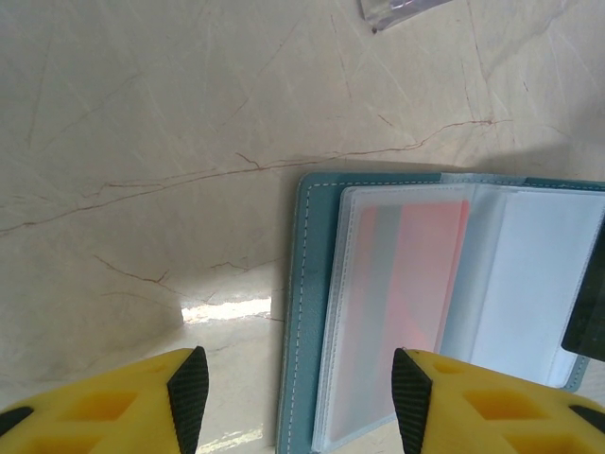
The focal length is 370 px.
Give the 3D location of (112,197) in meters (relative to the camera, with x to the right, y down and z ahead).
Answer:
(-0.042, -0.007, 0.084)

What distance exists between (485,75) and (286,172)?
8.6 cm

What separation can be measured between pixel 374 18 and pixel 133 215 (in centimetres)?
8.5

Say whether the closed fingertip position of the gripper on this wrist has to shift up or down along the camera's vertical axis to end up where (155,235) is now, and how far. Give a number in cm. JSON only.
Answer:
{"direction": "up", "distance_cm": 3.3}

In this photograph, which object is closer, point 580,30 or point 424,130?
point 424,130

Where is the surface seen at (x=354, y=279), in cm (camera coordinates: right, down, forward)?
(1.8, 1.6, 11.9)

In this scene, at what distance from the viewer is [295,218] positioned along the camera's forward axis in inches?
4.24

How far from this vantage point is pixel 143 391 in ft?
0.223

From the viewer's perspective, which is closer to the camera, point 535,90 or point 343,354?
point 343,354

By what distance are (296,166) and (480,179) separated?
0.079 m

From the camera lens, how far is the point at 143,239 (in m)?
0.090

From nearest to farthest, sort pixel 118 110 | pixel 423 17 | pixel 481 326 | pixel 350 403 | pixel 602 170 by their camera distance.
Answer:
pixel 118 110 < pixel 423 17 < pixel 350 403 < pixel 481 326 < pixel 602 170

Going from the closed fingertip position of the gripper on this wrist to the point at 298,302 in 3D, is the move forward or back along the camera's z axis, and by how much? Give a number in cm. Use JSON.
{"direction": "forward", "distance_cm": 2.1}

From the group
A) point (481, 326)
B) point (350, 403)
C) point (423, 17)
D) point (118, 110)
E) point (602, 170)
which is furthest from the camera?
point (602, 170)

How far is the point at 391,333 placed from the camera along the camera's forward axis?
0.441 ft

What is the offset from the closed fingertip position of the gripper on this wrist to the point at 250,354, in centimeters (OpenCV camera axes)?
(-1.5, 0.4, 2.3)

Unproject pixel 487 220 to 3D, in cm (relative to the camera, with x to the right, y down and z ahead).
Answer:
(7.3, -0.3, 14.2)

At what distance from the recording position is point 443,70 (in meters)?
0.122

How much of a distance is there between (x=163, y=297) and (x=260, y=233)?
31 millimetres

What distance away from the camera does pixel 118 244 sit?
0.088m

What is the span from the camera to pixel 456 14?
0.118 m

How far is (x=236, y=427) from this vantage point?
0.122m

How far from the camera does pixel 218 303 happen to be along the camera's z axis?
10.6cm

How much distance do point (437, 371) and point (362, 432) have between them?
0.277 ft

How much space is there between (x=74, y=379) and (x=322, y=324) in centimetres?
7.0

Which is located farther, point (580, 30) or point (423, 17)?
point (580, 30)

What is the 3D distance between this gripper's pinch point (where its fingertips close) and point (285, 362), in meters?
0.028
